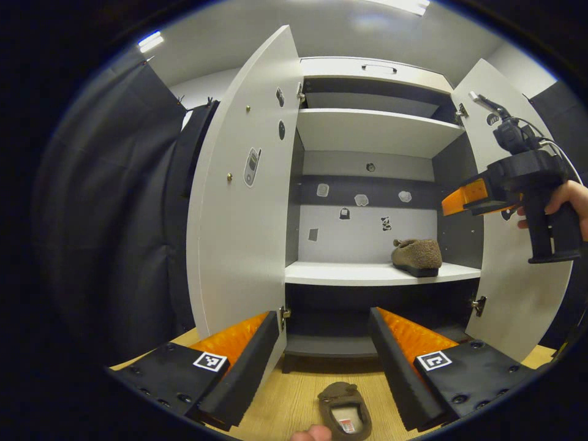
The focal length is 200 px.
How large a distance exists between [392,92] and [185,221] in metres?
1.270

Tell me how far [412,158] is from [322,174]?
42.0 centimetres

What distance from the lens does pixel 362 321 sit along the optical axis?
507mm

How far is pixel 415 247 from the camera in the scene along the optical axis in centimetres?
36.4

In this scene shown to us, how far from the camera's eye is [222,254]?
7.47 inches

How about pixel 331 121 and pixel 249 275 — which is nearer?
pixel 249 275

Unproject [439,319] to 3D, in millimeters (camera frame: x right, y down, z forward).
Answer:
(446, 362, 418)

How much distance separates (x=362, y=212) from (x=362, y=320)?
0.461m

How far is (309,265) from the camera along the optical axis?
0.621 meters

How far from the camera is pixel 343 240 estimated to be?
0.754 metres

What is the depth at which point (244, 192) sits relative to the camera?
0.243 meters

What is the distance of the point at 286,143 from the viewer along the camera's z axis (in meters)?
0.430

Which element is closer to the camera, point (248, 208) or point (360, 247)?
point (248, 208)

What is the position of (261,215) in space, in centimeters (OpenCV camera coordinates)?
(-5.1, -0.8, 30.2)

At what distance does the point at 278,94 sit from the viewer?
0.327 m

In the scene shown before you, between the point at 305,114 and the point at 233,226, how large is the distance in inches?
20.88

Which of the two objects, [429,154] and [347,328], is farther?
[429,154]

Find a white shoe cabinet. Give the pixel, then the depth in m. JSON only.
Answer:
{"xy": [373, 132], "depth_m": 0.604}

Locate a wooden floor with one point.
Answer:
(293, 398)
